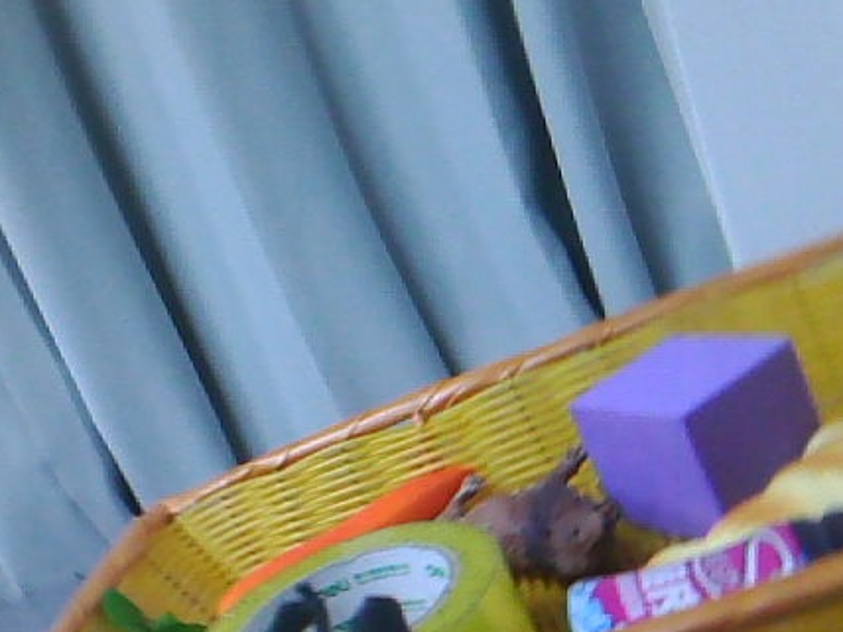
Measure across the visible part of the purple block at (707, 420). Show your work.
Physical size ~ 8.4 cm
Opposite edges: (605, 486), (798, 364)
Size in the image = sqrt((798 - 605)**2 + (486 - 364)**2) = 228 px
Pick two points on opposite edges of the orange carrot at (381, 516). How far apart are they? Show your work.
Physical size ~ 11.4 cm
Opposite edges: (234, 583), (464, 479)
Size in the image = sqrt((464 - 234)**2 + (583 - 479)**2) = 252 px
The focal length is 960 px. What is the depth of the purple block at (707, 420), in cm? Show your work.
Depth = focal length * physical size / size in the image = 960 * 8.4 / 228 = 35.4 cm
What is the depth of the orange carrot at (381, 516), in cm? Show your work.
Depth = focal length * physical size / size in the image = 960 * 11.4 / 252 = 43.4 cm
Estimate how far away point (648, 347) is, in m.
0.444
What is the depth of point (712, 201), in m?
0.600
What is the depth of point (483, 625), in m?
0.280
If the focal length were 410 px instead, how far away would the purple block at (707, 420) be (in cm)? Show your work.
Depth = focal length * physical size / size in the image = 410 * 8.4 / 228 = 15.1 cm
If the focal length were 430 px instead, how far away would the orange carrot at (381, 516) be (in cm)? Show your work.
Depth = focal length * physical size / size in the image = 430 * 11.4 / 252 = 19.5 cm
